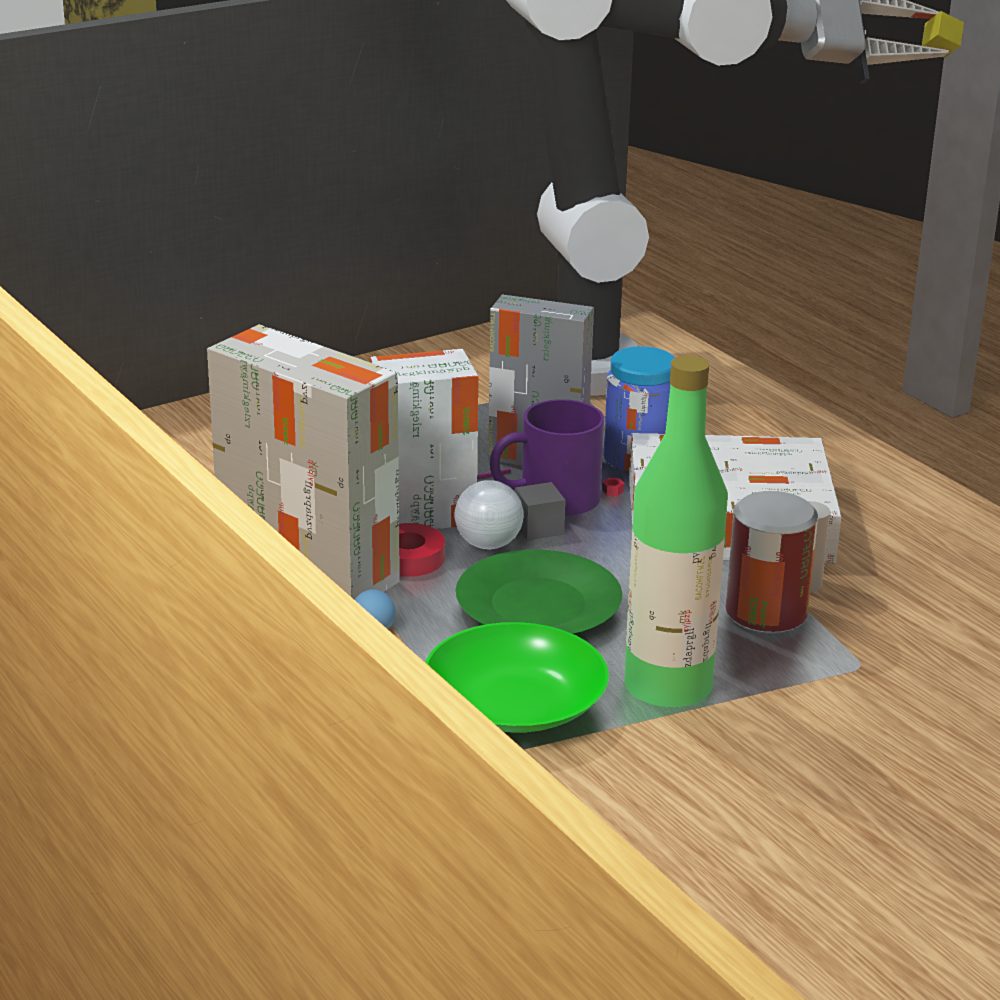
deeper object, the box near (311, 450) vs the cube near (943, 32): The cube.
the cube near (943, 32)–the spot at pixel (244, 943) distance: 1.4 meters.
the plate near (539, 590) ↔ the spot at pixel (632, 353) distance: 0.3 meters.
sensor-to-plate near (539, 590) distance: 1.8 meters.
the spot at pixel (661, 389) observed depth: 2.0 meters.
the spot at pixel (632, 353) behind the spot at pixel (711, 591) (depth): 0.4 meters.
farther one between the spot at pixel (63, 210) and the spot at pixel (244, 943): The spot at pixel (63, 210).
